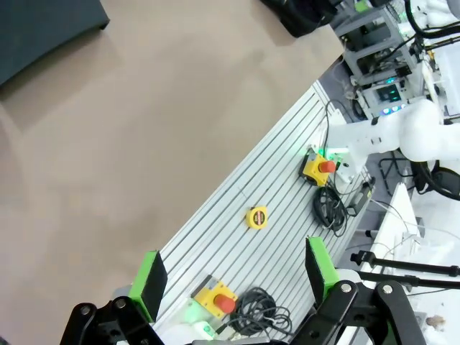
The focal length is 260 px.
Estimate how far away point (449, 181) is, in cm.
224.6
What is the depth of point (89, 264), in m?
0.363
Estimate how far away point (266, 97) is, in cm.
57.8
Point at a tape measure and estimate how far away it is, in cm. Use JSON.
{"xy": [256, 215], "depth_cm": 69.8}
